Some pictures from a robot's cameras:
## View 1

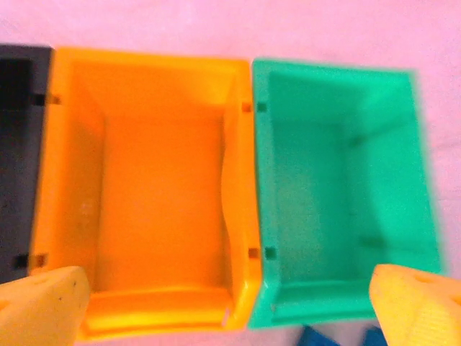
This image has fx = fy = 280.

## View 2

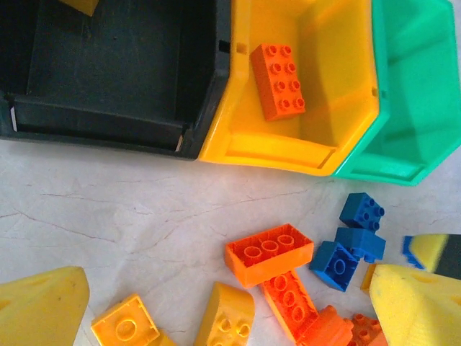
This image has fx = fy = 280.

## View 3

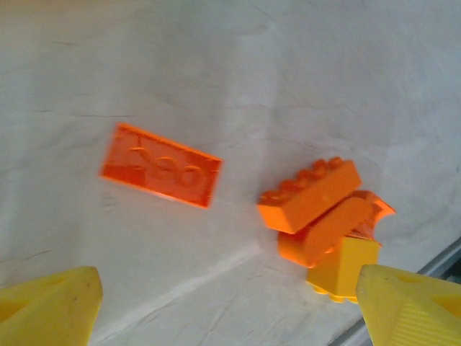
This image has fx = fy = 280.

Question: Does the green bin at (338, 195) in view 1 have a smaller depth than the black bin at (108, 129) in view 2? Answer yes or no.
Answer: No

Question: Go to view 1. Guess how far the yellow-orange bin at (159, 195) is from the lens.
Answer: 9.2 inches

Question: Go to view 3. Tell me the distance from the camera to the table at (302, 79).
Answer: 8.3 inches

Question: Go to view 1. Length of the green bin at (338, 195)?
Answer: 7.2 inches

